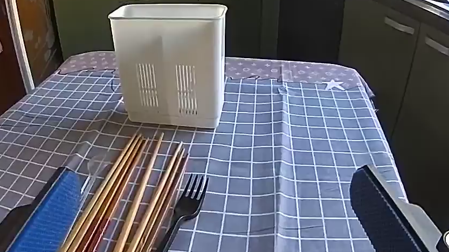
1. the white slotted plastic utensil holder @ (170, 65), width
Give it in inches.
5.6 in
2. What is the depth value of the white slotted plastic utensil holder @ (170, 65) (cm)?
41.0 cm
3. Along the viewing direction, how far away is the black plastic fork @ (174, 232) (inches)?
11.5 in
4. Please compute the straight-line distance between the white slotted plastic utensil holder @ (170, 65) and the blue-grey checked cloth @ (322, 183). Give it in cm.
23.1 cm
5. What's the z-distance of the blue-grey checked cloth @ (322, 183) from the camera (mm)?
348 mm
